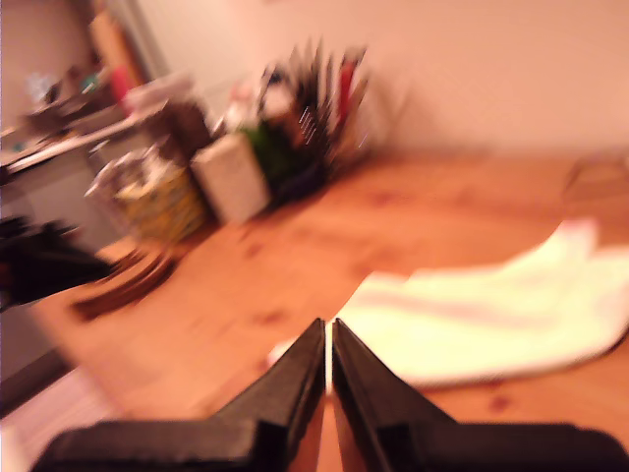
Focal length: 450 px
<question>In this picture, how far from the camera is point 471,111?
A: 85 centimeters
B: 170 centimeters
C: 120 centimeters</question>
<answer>A</answer>
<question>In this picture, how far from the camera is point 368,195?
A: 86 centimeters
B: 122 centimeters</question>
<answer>A</answer>
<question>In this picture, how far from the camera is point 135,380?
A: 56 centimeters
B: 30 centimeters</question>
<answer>A</answer>
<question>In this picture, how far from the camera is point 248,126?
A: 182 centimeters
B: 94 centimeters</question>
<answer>B</answer>
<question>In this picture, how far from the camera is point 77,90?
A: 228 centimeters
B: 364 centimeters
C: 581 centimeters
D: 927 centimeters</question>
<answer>A</answer>
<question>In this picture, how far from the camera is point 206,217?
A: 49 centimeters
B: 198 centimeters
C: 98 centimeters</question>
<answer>C</answer>
